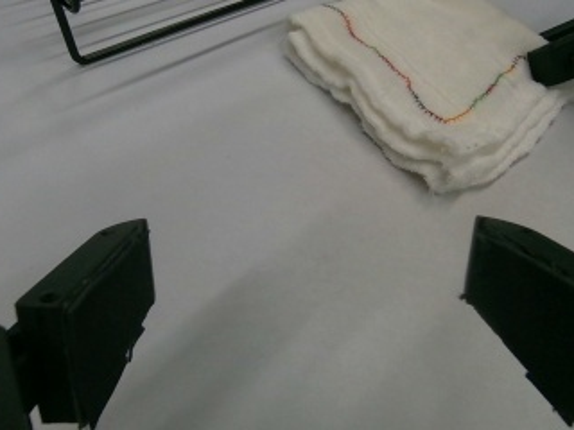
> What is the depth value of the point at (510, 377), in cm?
Close to 14.6cm.
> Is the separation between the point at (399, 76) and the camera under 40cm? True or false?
true
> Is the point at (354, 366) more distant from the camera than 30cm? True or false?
false
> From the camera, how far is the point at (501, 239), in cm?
Close to 8.5cm.
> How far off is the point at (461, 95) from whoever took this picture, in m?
That's 0.215m.
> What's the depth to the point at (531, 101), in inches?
I'd estimate 9.0in.
